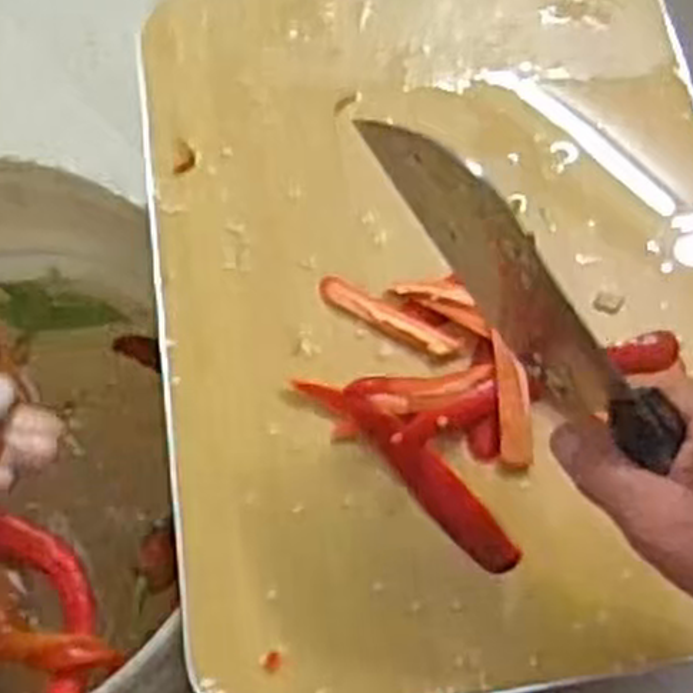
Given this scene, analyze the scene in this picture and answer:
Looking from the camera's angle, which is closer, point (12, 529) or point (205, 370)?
point (205, 370)

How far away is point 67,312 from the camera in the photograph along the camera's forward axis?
72.6cm

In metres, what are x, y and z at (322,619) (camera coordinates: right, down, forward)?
(-0.010, 0.117, 0.489)

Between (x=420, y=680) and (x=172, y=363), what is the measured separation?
0.185m

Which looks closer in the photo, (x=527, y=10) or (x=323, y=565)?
(x=323, y=565)

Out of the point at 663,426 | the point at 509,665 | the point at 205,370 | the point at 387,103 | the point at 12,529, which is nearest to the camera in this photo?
the point at 663,426

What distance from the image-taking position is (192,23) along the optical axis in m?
0.615

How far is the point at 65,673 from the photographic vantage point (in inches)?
24.96

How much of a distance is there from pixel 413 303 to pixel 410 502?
9.8 centimetres

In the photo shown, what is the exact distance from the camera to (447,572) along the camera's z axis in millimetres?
494

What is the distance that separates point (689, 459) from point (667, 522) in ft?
0.080

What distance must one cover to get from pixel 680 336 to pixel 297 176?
0.684 ft

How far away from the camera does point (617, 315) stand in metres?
0.548

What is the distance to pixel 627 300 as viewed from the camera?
55.0 centimetres

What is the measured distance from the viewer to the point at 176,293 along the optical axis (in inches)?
21.86

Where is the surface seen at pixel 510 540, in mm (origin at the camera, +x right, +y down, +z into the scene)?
(73, 87, 503)

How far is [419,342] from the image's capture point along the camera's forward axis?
536 mm

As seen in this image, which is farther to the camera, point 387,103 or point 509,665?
point 387,103

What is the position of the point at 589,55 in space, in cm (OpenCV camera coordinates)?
(13.4, -16.0, 60.7)

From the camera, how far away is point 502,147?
1.920 feet

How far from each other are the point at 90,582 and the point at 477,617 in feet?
0.873

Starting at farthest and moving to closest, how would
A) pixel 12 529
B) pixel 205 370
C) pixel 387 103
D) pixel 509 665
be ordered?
pixel 12 529 > pixel 387 103 > pixel 205 370 > pixel 509 665

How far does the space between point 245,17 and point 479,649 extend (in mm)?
355
